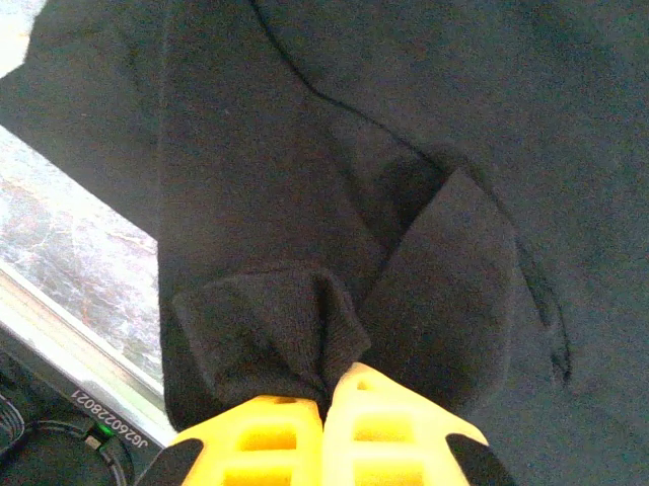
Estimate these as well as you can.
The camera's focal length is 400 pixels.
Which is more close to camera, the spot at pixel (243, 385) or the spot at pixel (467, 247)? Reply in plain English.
Of the spot at pixel (243, 385) and the spot at pixel (467, 247), the lower depth value goes to the spot at pixel (243, 385).

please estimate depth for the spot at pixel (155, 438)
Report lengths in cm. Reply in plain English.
The spot at pixel (155, 438) appears at a camera distance of 21.3 centimetres.

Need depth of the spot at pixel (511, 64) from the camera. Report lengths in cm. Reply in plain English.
Measured from the camera, the spot at pixel (511, 64) is 15.8 centimetres away.

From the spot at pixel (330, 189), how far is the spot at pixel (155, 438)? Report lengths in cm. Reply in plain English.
The real-world distance between the spot at pixel (330, 189) and the spot at pixel (155, 438) is approximately 16.4 centimetres.

